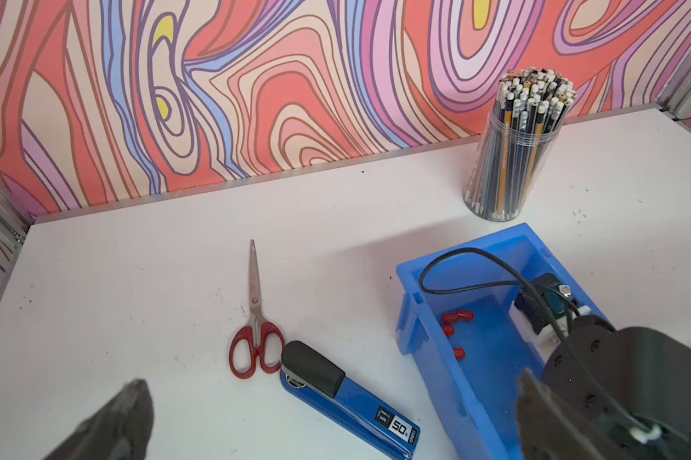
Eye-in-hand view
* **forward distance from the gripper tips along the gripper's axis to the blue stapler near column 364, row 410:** 16 cm
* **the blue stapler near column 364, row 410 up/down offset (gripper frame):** down: 24 cm
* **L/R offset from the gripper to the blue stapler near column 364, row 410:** right: 3 cm
